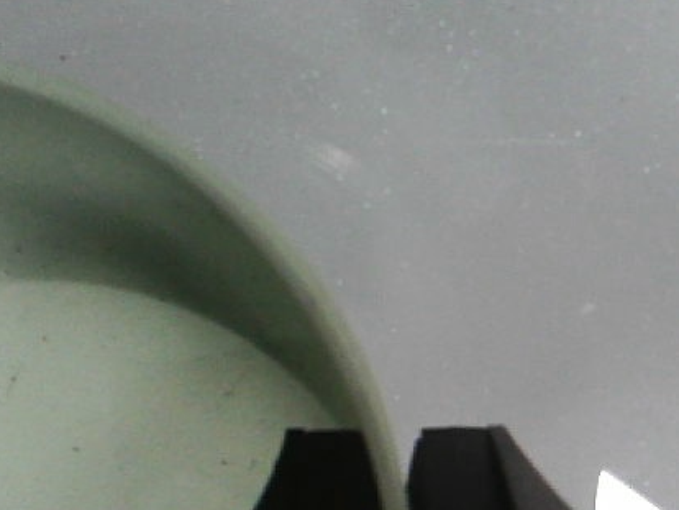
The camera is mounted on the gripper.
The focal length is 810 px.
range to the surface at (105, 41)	0.161 m
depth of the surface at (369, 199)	0.153 m
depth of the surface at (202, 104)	0.157 m
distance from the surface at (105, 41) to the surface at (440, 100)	0.066 m
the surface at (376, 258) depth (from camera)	0.153 m
